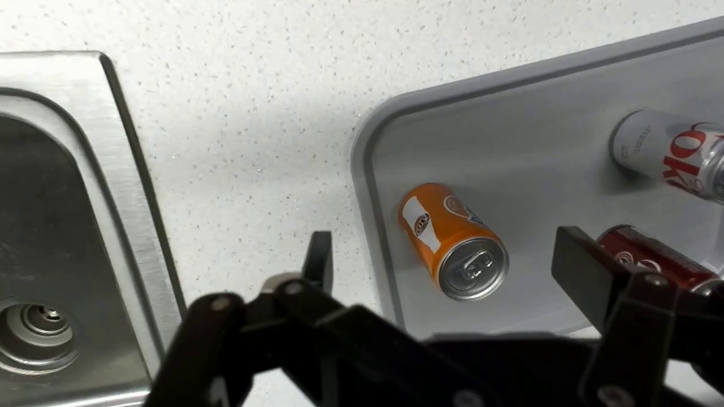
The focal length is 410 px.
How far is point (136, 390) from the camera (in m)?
0.525
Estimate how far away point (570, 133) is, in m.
0.385
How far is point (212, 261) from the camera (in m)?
0.367
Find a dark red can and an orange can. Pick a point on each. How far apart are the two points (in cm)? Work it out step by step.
Dark red can: pixel (651, 254), depth ~ 38.7 cm
Orange can: pixel (446, 243), depth ~ 29.0 cm
Gap across the image ~ 21.2 cm
Depth gap = 38.7 - 29.0 = 9.7 cm
Total distance = sqrt(gap across the image**2 + depth gap**2) = sqrt(21.2**2 + 9.7**2) = 23.3 cm
